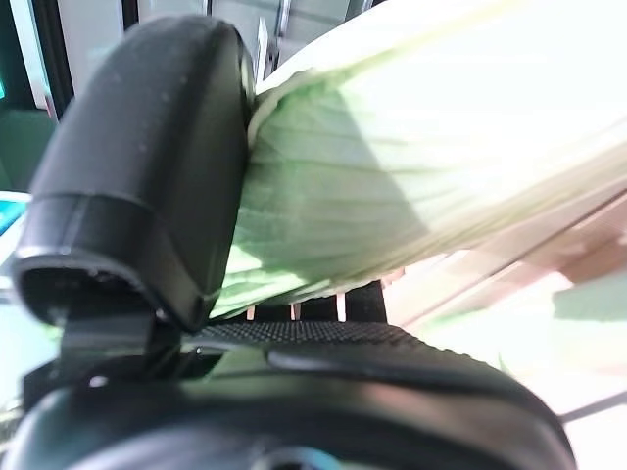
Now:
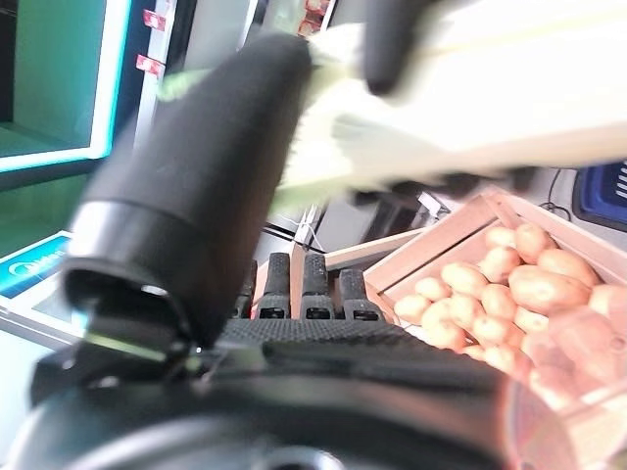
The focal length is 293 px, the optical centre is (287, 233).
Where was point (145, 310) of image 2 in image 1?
on the gripper
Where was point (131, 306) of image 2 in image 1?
on the gripper
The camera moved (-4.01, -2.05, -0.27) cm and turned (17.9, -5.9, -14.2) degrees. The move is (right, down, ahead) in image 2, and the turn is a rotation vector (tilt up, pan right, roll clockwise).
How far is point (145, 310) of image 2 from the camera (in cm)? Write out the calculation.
Same point in image 1: it moves with the camera, so can't triangulate
Depth by eye ~ 5.2 cm
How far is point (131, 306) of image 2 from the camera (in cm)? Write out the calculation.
Same point in image 1: it moves with the camera, so can't triangulate
Depth by eye ~ 5.2 cm
